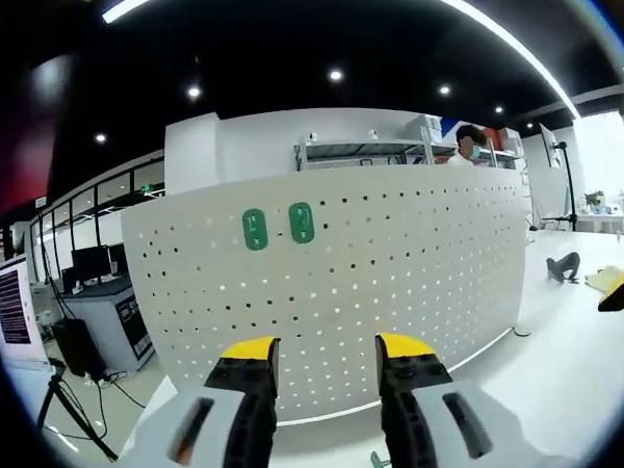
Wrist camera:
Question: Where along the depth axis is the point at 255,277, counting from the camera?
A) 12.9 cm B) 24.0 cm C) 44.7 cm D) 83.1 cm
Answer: B) 24.0 cm

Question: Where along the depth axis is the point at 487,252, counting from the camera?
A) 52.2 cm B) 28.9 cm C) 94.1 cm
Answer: B) 28.9 cm

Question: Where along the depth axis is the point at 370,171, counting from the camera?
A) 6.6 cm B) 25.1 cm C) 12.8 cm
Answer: B) 25.1 cm

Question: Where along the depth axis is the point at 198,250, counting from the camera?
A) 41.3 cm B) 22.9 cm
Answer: B) 22.9 cm

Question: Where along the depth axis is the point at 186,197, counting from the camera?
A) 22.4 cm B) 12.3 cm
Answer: A) 22.4 cm

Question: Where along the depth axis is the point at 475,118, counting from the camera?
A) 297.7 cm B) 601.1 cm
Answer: A) 297.7 cm

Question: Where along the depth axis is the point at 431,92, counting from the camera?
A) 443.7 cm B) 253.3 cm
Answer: B) 253.3 cm

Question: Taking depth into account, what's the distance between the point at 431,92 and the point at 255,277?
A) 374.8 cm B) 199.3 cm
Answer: A) 374.8 cm

